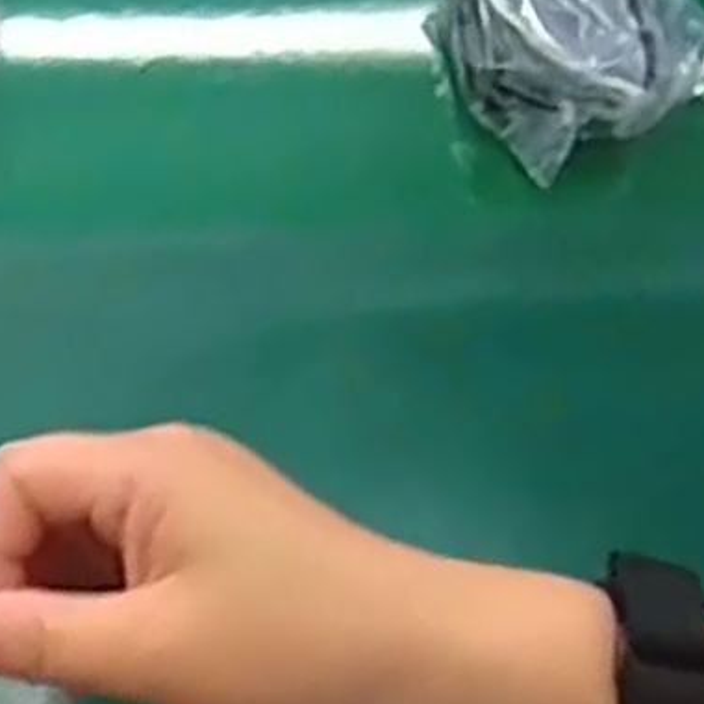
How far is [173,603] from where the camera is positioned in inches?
12.76

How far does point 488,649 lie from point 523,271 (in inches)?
7.76

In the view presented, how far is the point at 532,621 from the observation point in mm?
339

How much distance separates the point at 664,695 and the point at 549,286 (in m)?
0.199

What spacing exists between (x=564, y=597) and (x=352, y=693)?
55 millimetres

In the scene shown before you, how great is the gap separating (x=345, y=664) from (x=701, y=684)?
0.078 m

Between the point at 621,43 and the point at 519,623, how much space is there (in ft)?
0.815

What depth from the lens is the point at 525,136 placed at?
0.519 m

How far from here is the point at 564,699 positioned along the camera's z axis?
328 mm

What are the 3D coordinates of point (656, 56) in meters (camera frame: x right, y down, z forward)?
(0.107, -0.103, 0.503)

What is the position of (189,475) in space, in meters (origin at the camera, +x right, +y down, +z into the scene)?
(-0.037, 0.028, 0.332)

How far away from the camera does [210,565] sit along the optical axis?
0.327 metres

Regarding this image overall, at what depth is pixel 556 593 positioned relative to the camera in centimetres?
34.4

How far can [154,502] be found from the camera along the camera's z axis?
327 millimetres

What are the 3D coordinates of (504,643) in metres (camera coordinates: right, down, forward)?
(0.034, 0.065, 0.334)

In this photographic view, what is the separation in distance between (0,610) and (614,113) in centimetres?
28.5

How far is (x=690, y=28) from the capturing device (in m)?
0.529

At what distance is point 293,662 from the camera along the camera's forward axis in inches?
12.90
